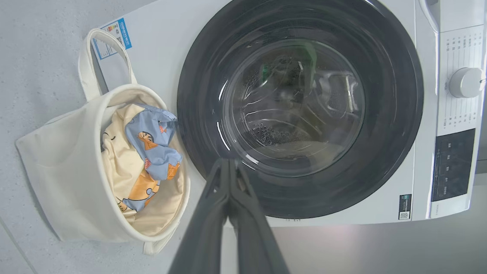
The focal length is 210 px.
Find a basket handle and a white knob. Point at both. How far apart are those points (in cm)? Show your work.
Basket handle: pixel (87, 72), depth ~ 34.8 cm
White knob: pixel (468, 81), depth ~ 36.4 cm
Offset in the image plane ~ 67.1 cm
Depth offset = 36.4 - 34.8 = 1.6 cm
Distance = sqrt(offset in the image plane**2 + depth offset**2) = sqrt(67.1**2 + 1.6**2) = 67.1 cm
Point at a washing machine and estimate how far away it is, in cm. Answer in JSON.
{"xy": [318, 84], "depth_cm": 45.7}
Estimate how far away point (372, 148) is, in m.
0.432
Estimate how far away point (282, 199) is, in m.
0.505
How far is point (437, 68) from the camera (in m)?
0.380
